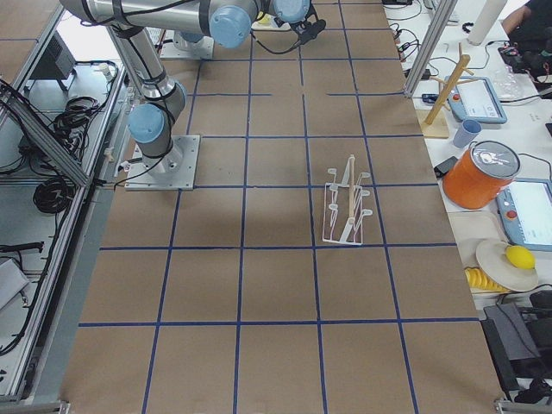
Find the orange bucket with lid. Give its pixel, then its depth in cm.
(488, 167), 105.7 cm
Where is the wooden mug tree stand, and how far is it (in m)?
(435, 124), 1.407 m
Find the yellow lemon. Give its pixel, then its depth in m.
(520, 256), 1.038 m
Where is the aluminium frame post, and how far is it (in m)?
(440, 21), 1.112 m
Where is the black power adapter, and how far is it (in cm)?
(440, 170), 125.5 cm
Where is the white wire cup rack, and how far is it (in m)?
(341, 200), 1.145 m
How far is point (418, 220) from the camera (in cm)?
110.7
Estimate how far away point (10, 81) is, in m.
1.427
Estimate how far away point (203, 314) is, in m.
0.957
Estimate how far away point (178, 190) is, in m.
1.176
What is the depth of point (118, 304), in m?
0.975
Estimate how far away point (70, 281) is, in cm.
183.1
